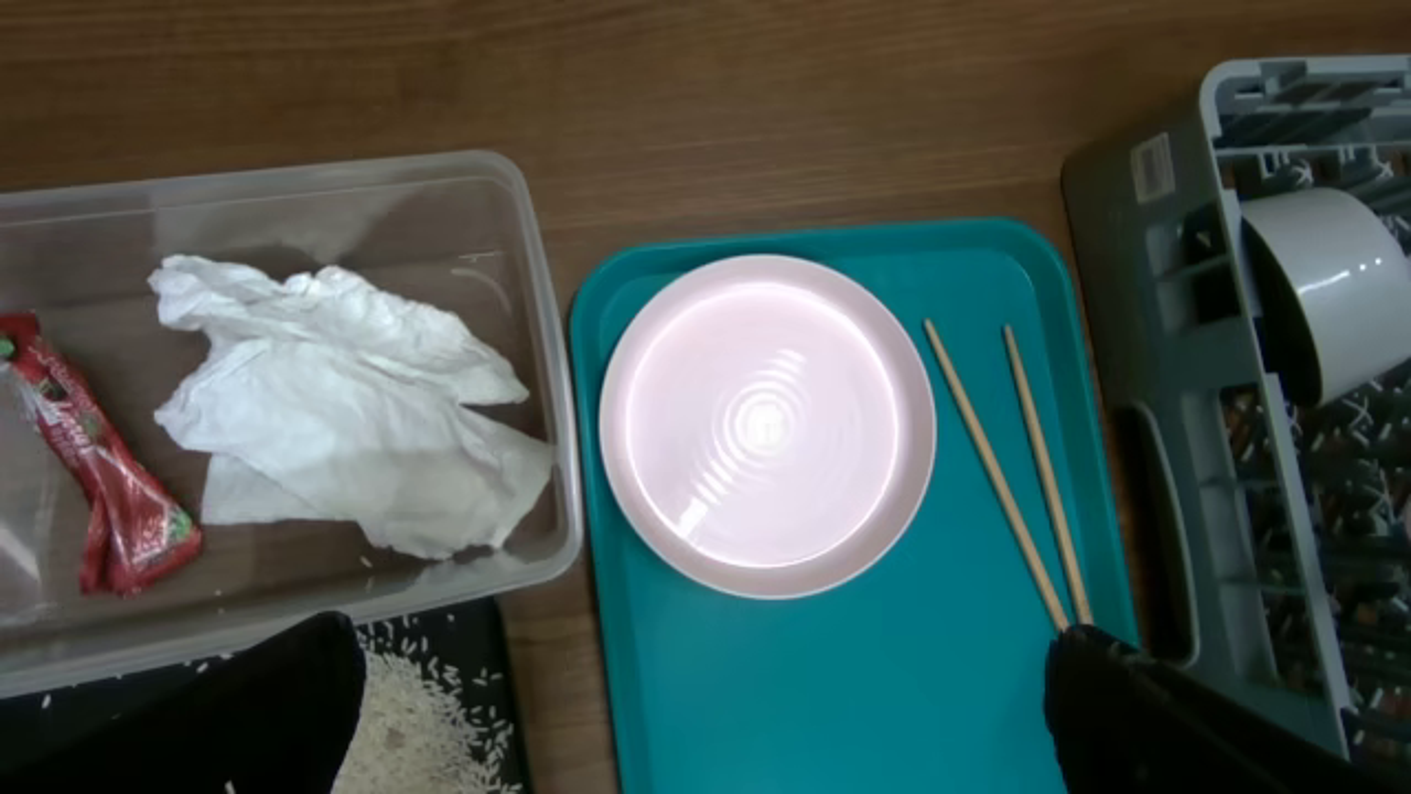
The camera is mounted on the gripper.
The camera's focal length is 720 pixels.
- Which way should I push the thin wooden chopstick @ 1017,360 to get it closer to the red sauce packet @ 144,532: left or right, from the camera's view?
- Left.
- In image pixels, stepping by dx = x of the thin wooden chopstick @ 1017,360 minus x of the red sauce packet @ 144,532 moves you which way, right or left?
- Right.
